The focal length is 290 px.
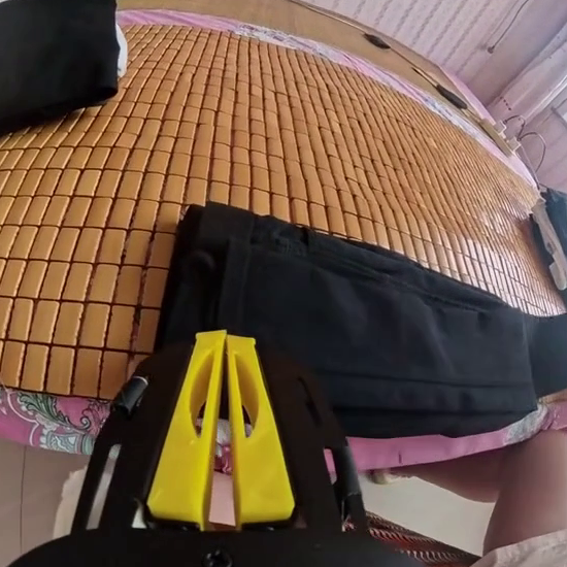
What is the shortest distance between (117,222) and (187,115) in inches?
7.70

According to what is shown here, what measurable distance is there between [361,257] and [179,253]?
0.557 ft

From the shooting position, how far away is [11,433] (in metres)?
0.138

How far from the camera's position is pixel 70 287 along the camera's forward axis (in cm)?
19.3

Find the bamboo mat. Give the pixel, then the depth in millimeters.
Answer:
(40, 240), 199 millimeters

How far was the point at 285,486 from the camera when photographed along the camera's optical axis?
5.9 cm

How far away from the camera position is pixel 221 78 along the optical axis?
41.1 centimetres

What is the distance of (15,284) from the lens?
175mm

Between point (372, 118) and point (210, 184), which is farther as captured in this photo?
point (372, 118)

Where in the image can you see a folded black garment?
[30, 65]

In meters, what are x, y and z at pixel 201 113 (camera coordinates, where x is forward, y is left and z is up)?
(0.348, 0.098, 0.231)

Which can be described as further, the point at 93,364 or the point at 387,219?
the point at 387,219

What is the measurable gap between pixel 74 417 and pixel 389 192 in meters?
0.460

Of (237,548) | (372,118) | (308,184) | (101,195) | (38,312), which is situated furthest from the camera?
(372,118)

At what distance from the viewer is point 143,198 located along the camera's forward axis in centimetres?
25.5

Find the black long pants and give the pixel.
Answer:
[370,333]

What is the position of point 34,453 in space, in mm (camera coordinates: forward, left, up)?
(412, 554, -369)

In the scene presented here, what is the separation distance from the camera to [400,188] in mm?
433

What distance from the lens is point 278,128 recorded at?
0.391 m

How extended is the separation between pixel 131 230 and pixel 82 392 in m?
0.146
